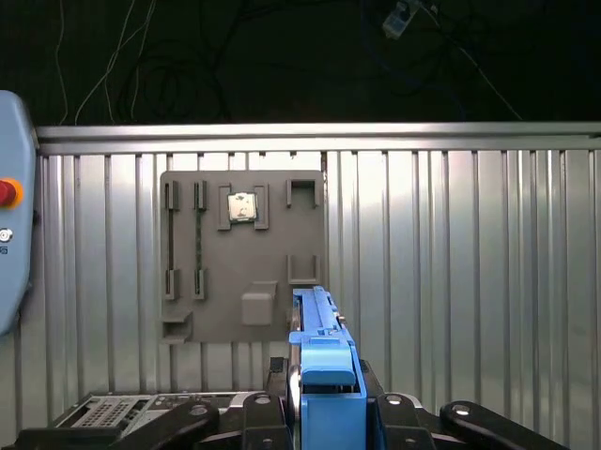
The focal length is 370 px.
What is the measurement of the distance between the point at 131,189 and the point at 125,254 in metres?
0.08

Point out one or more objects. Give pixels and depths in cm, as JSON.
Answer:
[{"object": "small chip", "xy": [242, 207], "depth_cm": 45.9}, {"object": "grey fixture plate", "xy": [239, 254], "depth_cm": 47.2}, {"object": "ribbed metal table", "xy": [451, 263], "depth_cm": 48.8}, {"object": "blue plastic bracket", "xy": [324, 360], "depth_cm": 12.0}]

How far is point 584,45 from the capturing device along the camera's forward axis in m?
1.34

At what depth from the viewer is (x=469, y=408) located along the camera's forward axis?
104 millimetres

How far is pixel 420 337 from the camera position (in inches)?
19.14

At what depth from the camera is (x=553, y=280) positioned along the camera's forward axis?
49.2 cm

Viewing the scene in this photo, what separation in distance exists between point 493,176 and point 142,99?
1.22m

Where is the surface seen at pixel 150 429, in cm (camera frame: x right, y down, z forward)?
(-3.8, 5.1, 9.3)

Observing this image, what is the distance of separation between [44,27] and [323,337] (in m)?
1.67

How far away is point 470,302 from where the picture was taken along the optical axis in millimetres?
488

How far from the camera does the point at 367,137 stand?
1.609ft

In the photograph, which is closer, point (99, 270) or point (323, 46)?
point (99, 270)

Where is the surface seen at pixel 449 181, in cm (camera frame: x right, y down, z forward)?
(19.6, -6.4, 48.8)

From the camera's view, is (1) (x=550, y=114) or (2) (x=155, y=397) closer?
(2) (x=155, y=397)

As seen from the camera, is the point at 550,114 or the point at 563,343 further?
the point at 550,114

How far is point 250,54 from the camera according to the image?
4.281ft

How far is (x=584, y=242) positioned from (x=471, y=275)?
161mm

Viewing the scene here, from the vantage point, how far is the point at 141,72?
1305 millimetres
